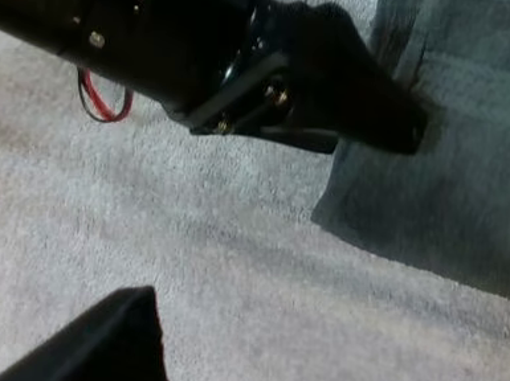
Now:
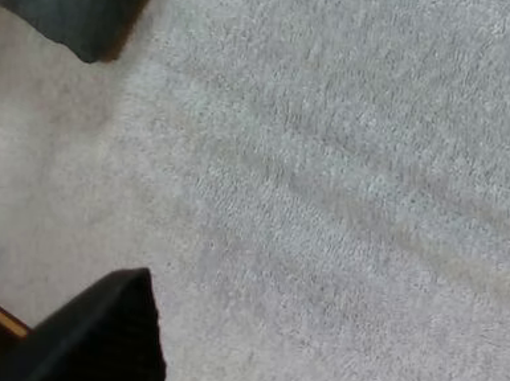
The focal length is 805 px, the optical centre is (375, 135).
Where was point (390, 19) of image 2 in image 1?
hidden
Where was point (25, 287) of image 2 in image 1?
out of view
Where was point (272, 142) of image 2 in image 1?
[81, 192]
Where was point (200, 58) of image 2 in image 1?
[4, 120]
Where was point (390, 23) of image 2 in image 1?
hidden
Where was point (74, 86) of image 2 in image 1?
out of view
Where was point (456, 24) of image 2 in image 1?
hidden
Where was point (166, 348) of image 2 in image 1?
out of view
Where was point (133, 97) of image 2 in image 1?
out of view
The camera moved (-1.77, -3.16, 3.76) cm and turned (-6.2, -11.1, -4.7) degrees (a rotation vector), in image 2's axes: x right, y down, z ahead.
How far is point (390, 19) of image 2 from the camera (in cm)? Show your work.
Same point in image 1: hidden, so can't triangulate
Depth by eye ≈ 41.4 cm
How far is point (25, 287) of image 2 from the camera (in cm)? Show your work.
Same point in image 1: out of view, so can't triangulate
Depth by eye ≈ 50.8 cm
